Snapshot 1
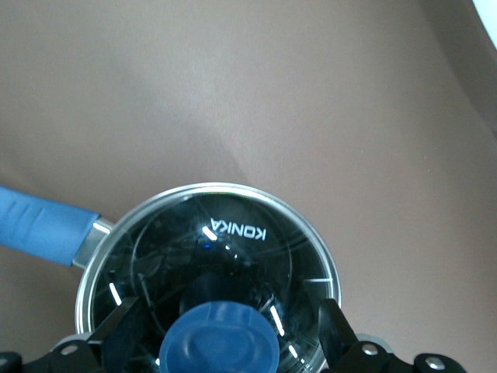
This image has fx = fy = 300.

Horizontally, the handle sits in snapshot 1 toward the left.
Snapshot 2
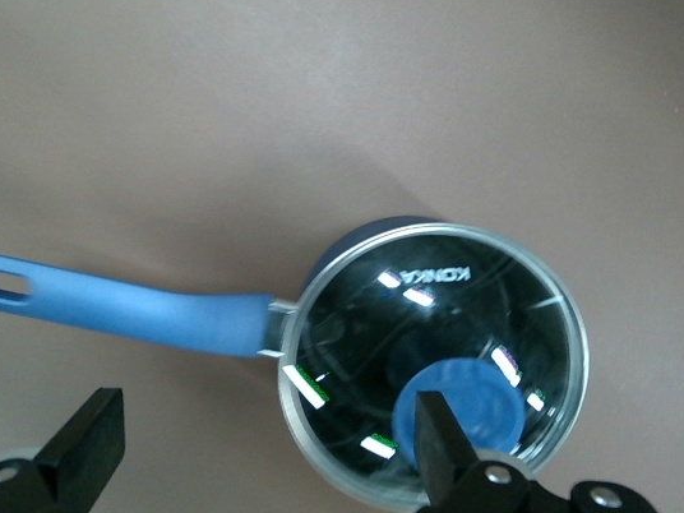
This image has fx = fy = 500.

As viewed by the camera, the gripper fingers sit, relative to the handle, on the right.
